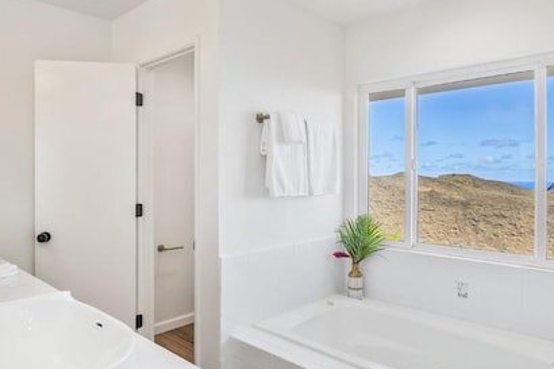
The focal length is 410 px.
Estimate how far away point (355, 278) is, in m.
2.93
